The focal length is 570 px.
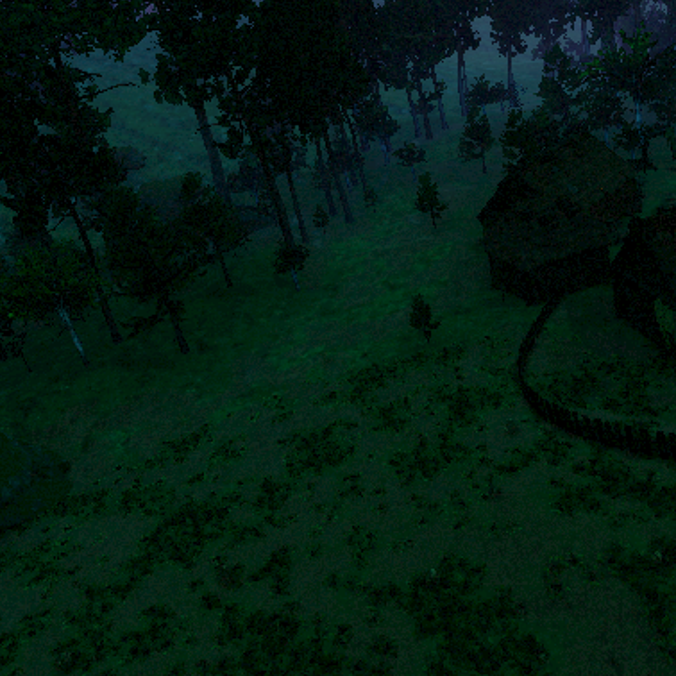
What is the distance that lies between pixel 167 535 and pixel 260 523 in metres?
4.74

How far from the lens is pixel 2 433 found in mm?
36121

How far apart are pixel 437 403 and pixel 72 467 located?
23.3 metres

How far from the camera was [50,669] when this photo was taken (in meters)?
23.5

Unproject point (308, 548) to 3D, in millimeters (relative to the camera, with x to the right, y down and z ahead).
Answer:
(-1314, 8975, 26003)

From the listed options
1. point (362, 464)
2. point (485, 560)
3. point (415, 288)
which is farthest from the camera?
point (415, 288)

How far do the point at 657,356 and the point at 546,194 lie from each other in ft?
49.8

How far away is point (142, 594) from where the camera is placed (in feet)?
85.0

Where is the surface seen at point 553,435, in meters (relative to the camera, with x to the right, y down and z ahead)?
(9.95, 4.34, 27.27)

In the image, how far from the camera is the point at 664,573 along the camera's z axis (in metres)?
19.1

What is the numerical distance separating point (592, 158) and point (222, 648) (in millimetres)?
48326

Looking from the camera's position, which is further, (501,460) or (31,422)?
(31,422)

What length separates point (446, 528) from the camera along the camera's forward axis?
983 inches

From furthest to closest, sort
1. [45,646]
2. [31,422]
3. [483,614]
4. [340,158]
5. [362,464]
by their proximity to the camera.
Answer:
1. [340,158]
2. [31,422]
3. [362,464]
4. [45,646]
5. [483,614]

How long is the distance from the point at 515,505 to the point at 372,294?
28.5 metres

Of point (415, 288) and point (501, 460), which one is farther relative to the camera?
point (415, 288)

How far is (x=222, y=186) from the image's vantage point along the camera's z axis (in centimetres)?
7196

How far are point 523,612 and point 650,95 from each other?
2519 inches

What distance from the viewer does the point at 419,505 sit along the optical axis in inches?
1050

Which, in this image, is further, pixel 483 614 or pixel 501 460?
pixel 501 460

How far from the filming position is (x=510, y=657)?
1945 cm

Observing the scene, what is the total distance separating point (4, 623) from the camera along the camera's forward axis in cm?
2637

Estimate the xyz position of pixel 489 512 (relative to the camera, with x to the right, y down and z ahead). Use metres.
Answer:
(6.22, 7.04, 24.63)
